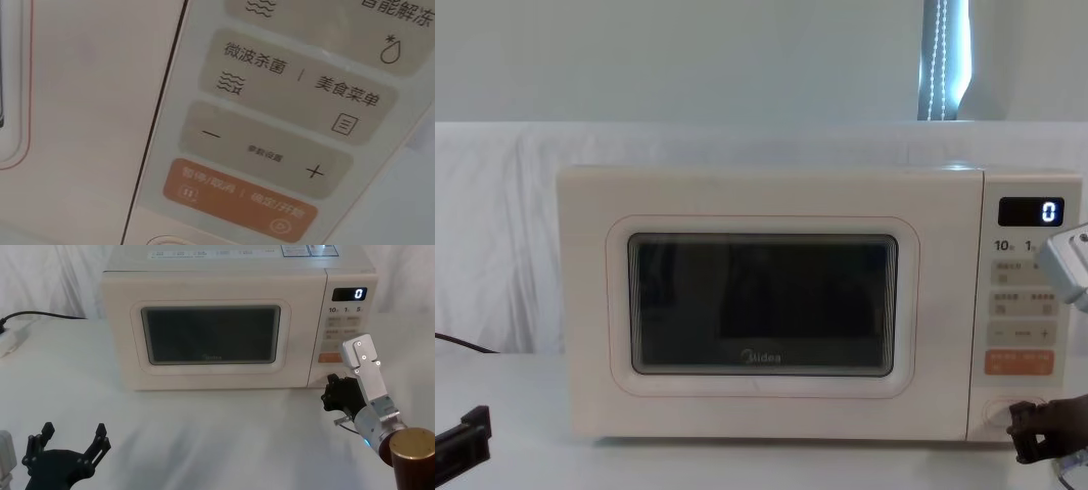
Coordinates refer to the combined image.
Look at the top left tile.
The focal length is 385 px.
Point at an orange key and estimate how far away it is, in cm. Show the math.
Position in the image: (238, 200)
Endpoints: (167, 176), (308, 227)
Size in pixels = √((308 − 167)² + (227 − 176)²) = 150 px
True size ≈ 5.9 cm
Distance from the camera = focal length × true size ÷ size in pixels = 385 × 5.9 ÷ 150 = 15.1 cm
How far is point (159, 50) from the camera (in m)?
0.124
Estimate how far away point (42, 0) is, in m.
0.125
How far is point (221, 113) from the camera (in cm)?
13.0
